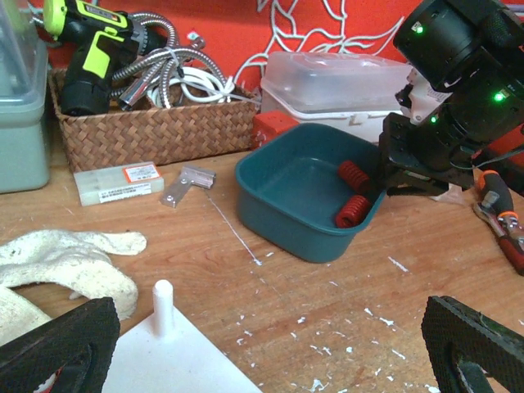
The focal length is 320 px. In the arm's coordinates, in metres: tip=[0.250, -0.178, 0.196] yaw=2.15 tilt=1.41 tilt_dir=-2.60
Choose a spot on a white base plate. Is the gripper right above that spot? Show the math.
White base plate: at (176, 360)
Going straight down, the gripper lands: below the image
Gap right in the image ~ -0.042 m
Gap up in the image ~ 0.068 m
Image right, in the arm's axes = (cos(yaw), sin(yaw)) = (cos(2.15), sin(2.15)) = (-0.547, 0.837)
Image up, in the arm's axes = (-sin(yaw), cos(yaw)) = (-0.837, -0.547)
Move = gap right * image right + gap up * image up = -0.042 * (-0.547, 0.837) + 0.068 * (-0.837, -0.547) = (-0.034, -0.072) m
Goal = tip + move = (0.250, -0.178) + (-0.034, -0.072) = (0.216, -0.250) m
Length of the move = sqrt((-0.034)**2 + (-0.072)**2) = 0.080 m
Lined up (within 0.02 m)? 0.080 >= 0.02, so no
